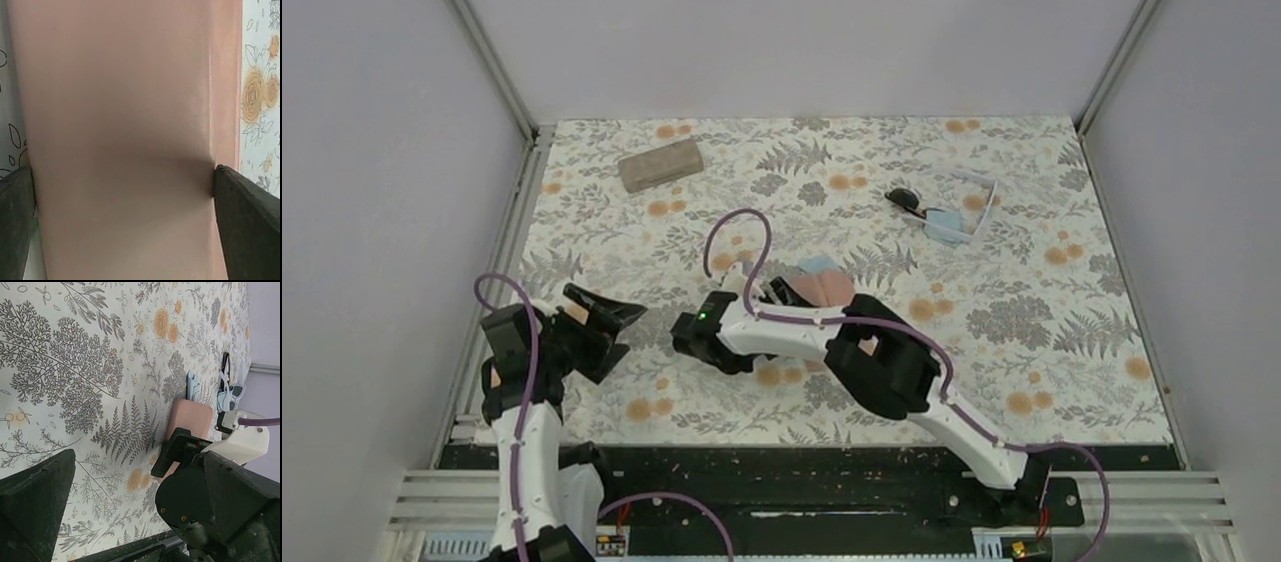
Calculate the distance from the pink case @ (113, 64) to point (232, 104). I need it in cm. 5.0
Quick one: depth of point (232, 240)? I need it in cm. 12.5
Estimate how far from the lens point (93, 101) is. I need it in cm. 13.1
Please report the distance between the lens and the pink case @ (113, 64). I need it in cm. 12.9
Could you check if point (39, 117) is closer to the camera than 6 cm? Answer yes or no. No.
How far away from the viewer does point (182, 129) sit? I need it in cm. 13.9
